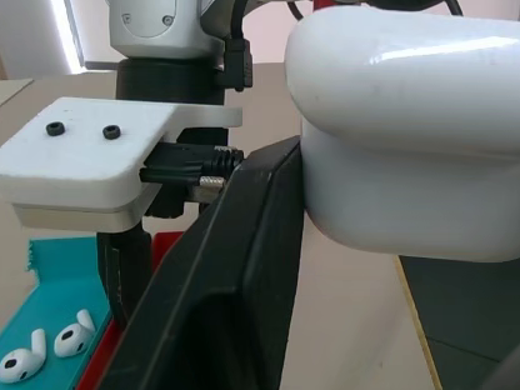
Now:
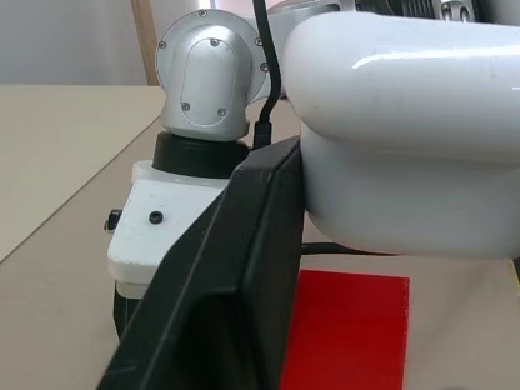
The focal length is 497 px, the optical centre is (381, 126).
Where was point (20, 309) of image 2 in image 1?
out of view
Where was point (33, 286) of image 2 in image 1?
out of view
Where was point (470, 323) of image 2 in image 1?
[348, 258]
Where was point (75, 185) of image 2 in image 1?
out of view
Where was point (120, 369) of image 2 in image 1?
on the gripper
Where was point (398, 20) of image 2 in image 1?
on the gripper
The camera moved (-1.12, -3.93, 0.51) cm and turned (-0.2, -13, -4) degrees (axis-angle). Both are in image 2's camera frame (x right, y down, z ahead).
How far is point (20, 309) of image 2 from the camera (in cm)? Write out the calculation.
In image 1: out of view, so can't triangulate
Depth by eye ≈ 32.1 cm
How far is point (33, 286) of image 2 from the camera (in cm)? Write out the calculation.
In image 1: out of view, so can't triangulate
Depth by eye ≈ 34.0 cm
